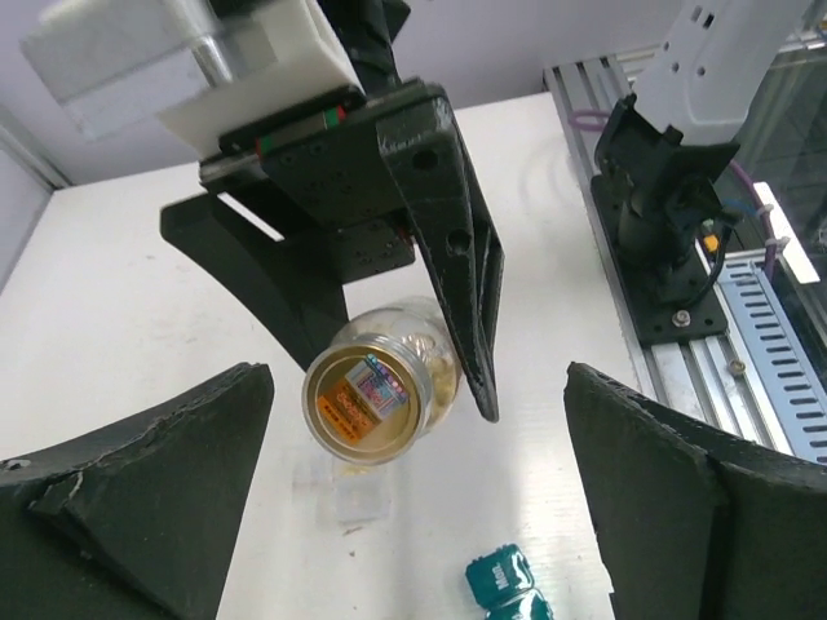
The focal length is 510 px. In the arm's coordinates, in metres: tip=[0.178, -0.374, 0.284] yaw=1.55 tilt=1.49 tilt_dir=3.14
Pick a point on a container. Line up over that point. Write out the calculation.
Container: at (383, 384)
Where the gripper would land: (418, 384)
Offset right in the picture ≈ -0.011 m
Offset up in the picture ≈ 0.001 m
Picture right, in the arm's axes = (cos(yaw), sin(yaw)) = (cos(1.55), sin(1.55)) = (0.021, 1.000)
Picture up, in the arm's axes = (-sin(yaw), cos(yaw)) = (-1.000, 0.021)
Move = offset right × picture right + offset up × picture up = -0.011 × (0.021, 1.000) + 0.001 × (-1.000, 0.021) = (-0.001, -0.011) m
Target = tip + move = (0.178, -0.374) + (-0.001, -0.011) = (0.177, -0.385) m
Distance to move = √((-0.001)² + (-0.011)²) = 0.011 m
Already lined up (within 0.02 m)? 0.011 < 0.02, so yes
